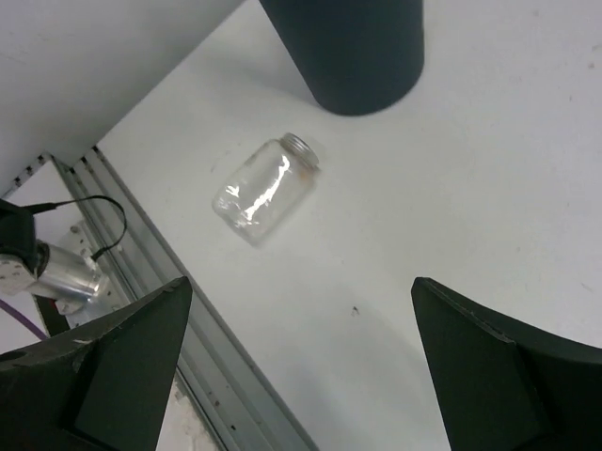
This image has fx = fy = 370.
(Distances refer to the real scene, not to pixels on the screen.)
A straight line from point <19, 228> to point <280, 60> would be 16.6 in long.
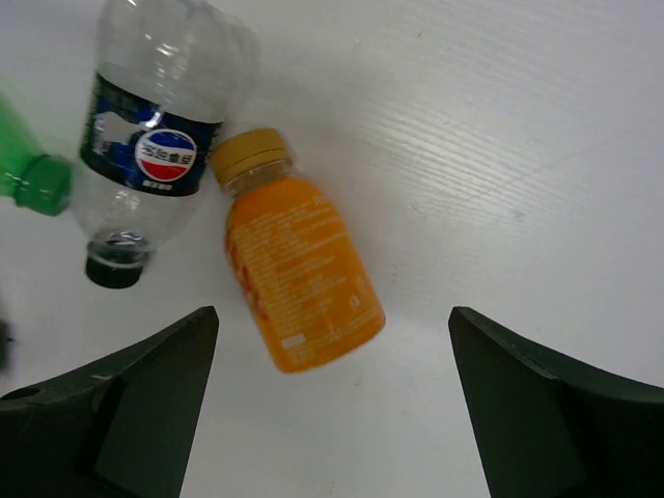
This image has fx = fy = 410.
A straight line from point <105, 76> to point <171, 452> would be 6.1 in long.
